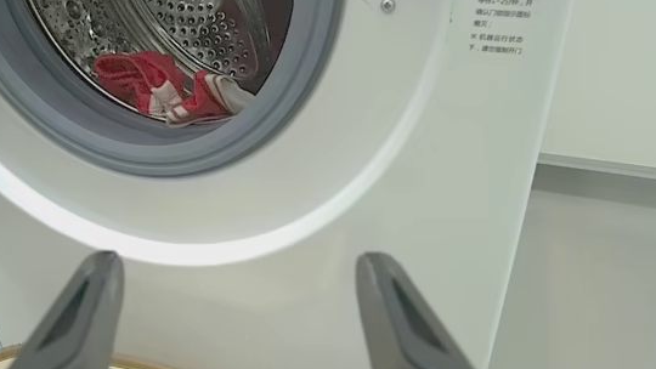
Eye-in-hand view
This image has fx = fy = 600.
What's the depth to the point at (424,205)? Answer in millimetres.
392 millimetres from the camera.
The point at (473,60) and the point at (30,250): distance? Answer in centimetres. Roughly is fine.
My estimate is 38 centimetres.
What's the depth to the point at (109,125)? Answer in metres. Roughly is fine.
0.46 metres from the camera.
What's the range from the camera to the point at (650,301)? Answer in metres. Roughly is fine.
0.79 metres or so.
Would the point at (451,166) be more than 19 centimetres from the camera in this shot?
yes
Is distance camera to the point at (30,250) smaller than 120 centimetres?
yes
